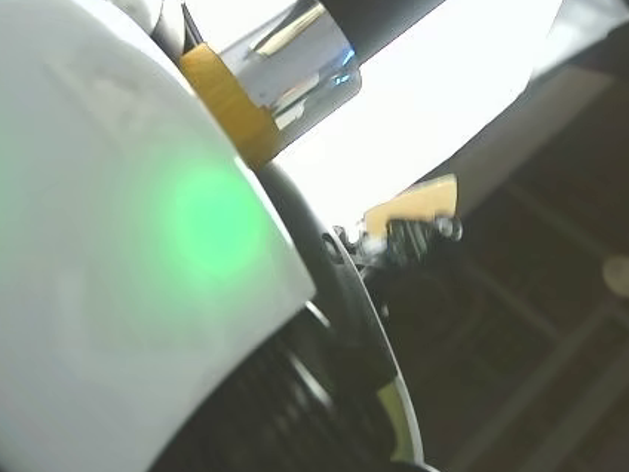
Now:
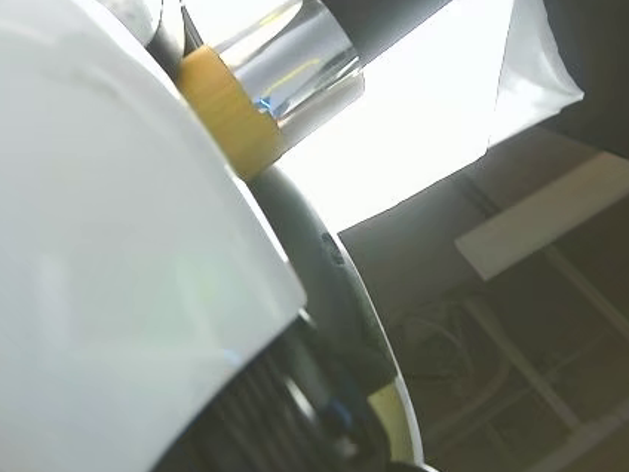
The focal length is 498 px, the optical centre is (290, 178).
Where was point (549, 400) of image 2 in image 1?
[528, 319]
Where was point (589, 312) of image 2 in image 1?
[551, 232]
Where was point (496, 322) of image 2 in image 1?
[468, 256]
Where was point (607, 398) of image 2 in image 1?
[578, 307]
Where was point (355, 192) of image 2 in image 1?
[416, 145]
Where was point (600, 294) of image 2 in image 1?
[557, 214]
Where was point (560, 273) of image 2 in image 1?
[519, 200]
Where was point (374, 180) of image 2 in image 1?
[434, 130]
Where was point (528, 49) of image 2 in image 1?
out of view
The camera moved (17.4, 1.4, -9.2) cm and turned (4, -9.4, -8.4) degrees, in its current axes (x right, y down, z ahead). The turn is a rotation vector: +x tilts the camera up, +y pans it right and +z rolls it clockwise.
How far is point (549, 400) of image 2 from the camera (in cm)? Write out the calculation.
Same point in image 1: (528, 319)
Lens distortion: too large to triangulate
Depth ≈ 183.4 cm
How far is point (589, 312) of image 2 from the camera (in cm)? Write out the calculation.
Same point in image 1: (551, 232)
Lens distortion: too large to triangulate
Depth ≈ 192.2 cm
